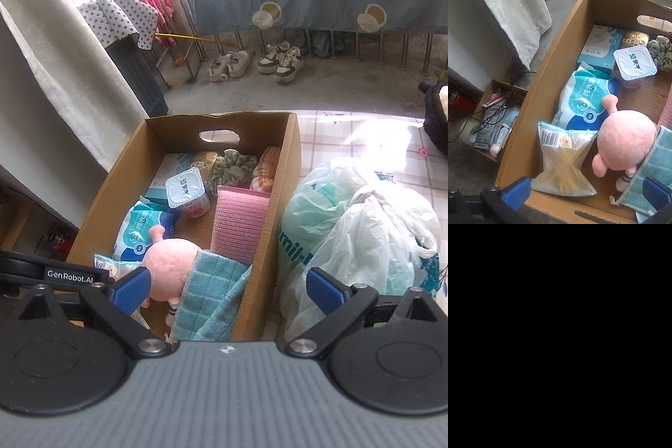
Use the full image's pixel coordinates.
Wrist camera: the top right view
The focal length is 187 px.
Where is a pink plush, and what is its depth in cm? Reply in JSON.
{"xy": [626, 137], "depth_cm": 25.5}
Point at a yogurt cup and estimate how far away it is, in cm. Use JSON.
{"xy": [635, 64], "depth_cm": 29.4}
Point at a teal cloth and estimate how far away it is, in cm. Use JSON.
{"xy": [667, 162], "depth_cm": 28.3}
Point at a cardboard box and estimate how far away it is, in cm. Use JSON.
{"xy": [545, 105], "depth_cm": 28.6}
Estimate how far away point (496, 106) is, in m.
0.75
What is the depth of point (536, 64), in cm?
86.3
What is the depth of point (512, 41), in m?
0.62
